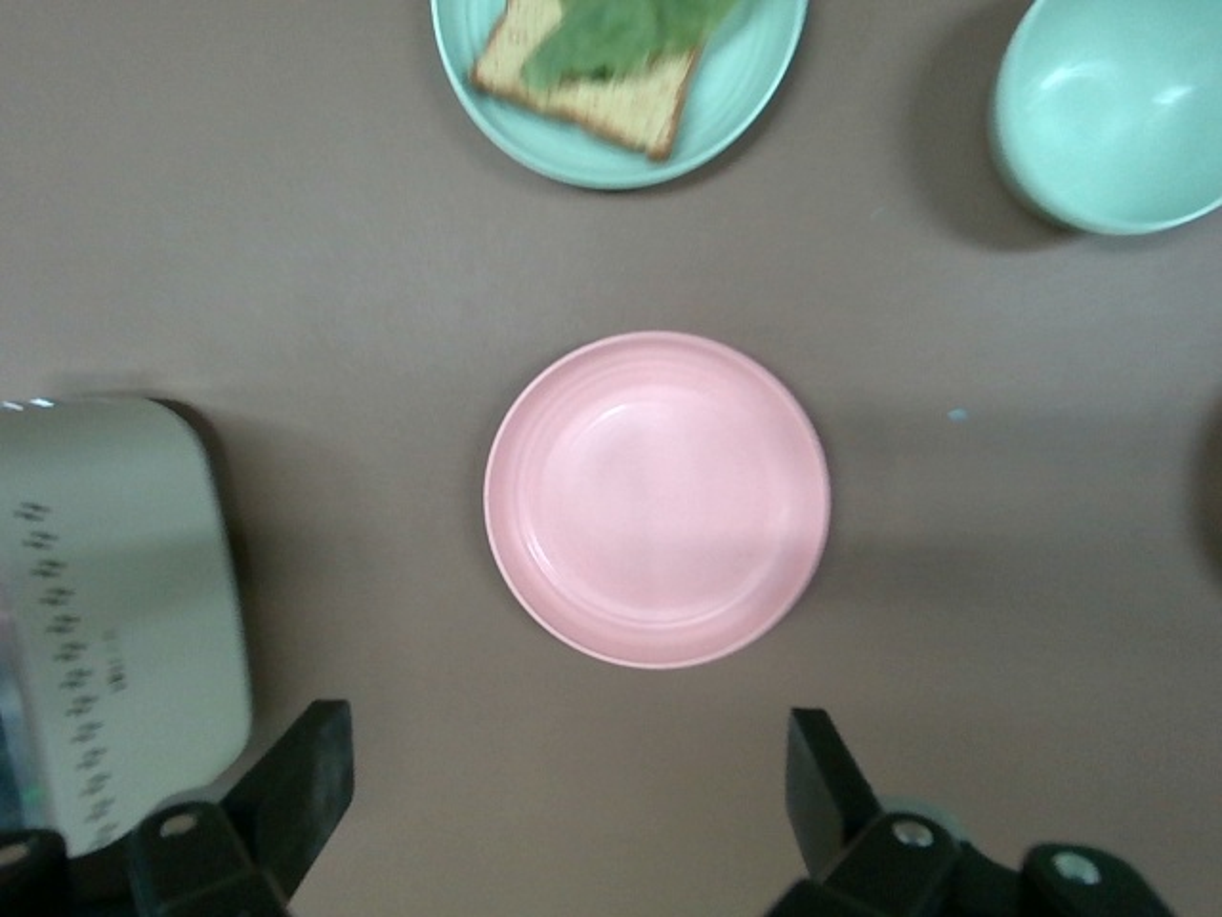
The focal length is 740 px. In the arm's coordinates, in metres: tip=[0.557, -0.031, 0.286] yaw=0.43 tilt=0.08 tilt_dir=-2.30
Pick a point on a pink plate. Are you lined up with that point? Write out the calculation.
Pink plate: at (659, 497)
Where the gripper would land: (634, 511)
Gap right in the image ≈ 0.015 m
Gap up in the image ≈ 0.009 m
Image right, in the arm's axes = (cos(yaw), sin(yaw)) = (cos(0.43), sin(0.43)) = (0.909, 0.417)
Image up, in the arm's axes = (-sin(yaw), cos(yaw)) = (-0.417, 0.909)
Move = gap right × image right + gap up × image up = 0.015 × (0.909, 0.417) + 0.009 × (-0.417, 0.909) = (0.010, 0.014) m
New position = tip + move = (0.557, -0.031) + (0.010, 0.014) = (0.567, -0.017) m
Length of the move = √(0.010² + 0.014²) = 0.017 m
Lined up (within 0.02 m)? 0.017 < 0.02, so yes
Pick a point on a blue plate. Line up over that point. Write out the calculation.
Blue plate: at (745, 62)
Where the gripper would land: (634, 511)
Gap right in the image ≈ 0.065 m
Gap up in the image ≈ 0.252 m
Image right, in the arm's axes = (cos(yaw), sin(yaw)) = (cos(0.43), sin(0.43)) = (0.909, 0.417)
Image up, in the arm's axes = (-sin(yaw), cos(yaw)) = (-0.417, 0.909)
Move = gap right × image right + gap up × image up = 0.065 × (0.909, 0.417) + 0.252 × (-0.417, 0.909) = (-0.046, 0.256) m
New position = tip + move = (0.557, -0.031) + (-0.046, 0.256) = (0.511, 0.225) m
Length of the move = √((-0.046)² + 0.256²) = 0.260 m
Lined up already (within 0.02 m)? 0.260 ≥ 0.02, so no
